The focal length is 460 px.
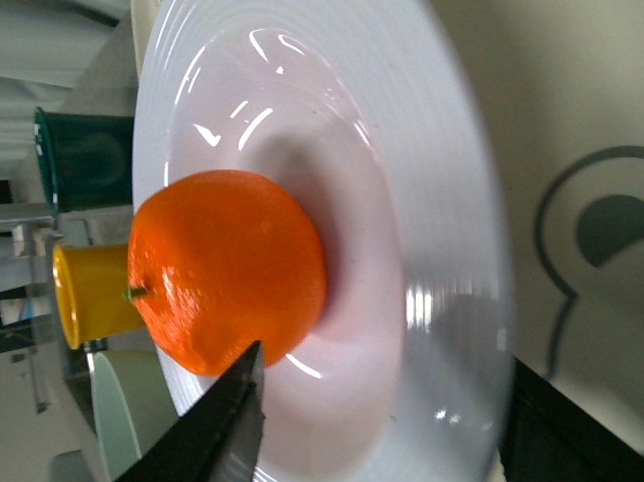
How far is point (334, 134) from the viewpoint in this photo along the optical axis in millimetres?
150

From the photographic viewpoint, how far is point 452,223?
0.090m

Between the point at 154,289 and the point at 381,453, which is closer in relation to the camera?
the point at 381,453

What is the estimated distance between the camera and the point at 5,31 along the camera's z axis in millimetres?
371

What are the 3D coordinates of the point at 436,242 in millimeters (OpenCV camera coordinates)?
(24, 0, 95)

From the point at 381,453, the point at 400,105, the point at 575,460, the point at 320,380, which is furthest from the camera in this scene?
the point at 320,380

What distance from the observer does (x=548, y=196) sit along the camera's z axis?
100 mm

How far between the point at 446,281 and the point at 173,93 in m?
0.153

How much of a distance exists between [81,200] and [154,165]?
0.125 metres

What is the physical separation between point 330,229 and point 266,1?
7.3cm

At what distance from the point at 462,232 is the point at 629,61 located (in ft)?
0.145

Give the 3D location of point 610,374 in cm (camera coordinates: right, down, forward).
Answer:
(6.0, 2.8, 9.4)

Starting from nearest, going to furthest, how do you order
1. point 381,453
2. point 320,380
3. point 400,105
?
1. point 400,105
2. point 381,453
3. point 320,380

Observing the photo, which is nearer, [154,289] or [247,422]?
[247,422]

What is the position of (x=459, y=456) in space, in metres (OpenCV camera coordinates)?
(0.028, 0.044, 0.093)

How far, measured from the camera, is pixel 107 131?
0.321m

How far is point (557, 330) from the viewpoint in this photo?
0.102 m

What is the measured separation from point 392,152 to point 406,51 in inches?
0.83

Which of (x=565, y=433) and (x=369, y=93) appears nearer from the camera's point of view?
(x=565, y=433)

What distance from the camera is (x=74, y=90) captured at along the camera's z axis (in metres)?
0.534

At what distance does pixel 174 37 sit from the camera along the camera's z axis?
18.1cm

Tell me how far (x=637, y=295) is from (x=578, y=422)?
31 mm

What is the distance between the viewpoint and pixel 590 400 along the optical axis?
0.321 ft
